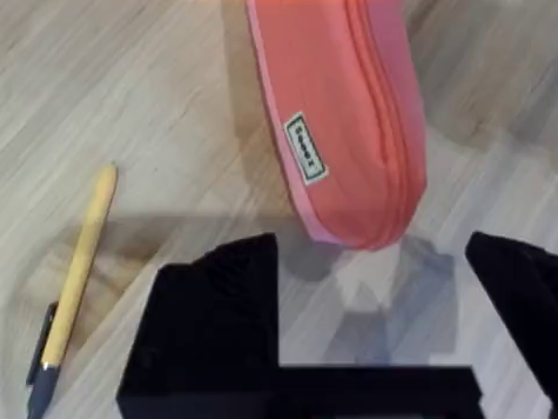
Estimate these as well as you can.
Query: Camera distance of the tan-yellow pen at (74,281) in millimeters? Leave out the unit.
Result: 236
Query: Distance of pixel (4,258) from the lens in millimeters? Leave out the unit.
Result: 239
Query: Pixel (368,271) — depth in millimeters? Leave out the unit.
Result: 274
